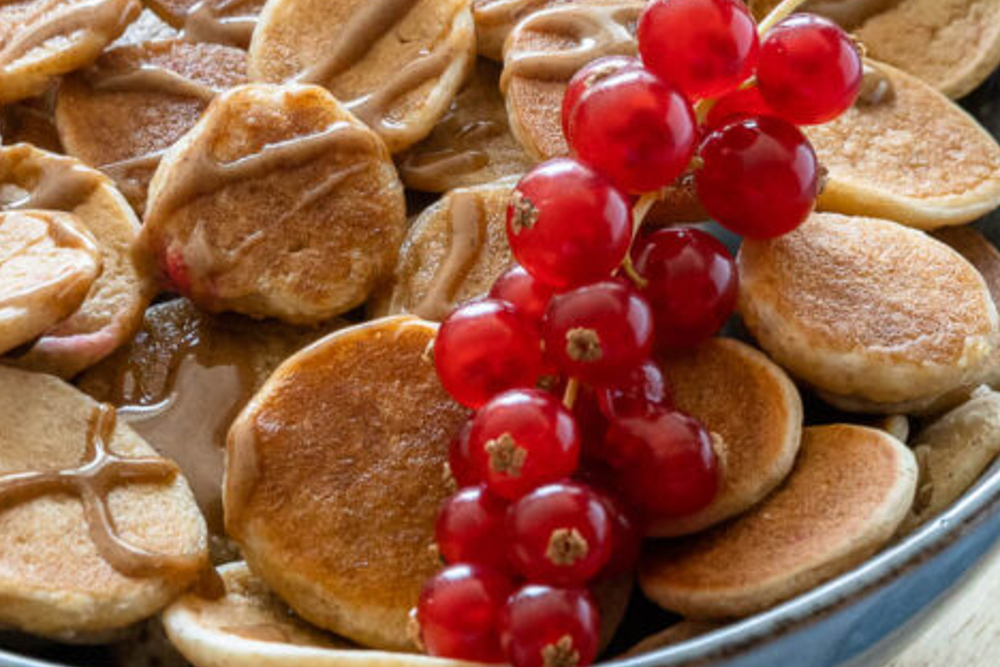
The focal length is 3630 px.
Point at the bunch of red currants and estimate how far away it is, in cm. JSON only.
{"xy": [614, 317], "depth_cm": 31.1}
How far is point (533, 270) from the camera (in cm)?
31.6
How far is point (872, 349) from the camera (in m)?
0.32
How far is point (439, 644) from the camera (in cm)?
30.5
